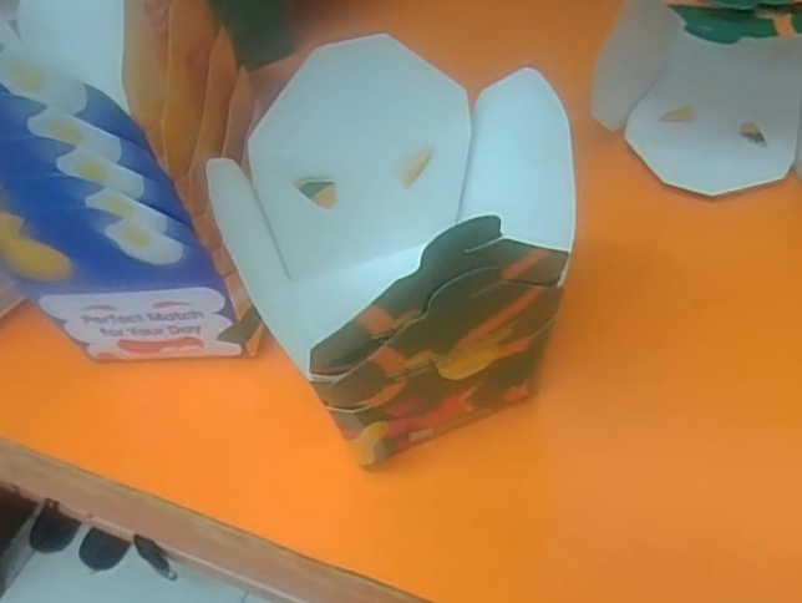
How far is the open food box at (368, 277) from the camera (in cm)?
29.5
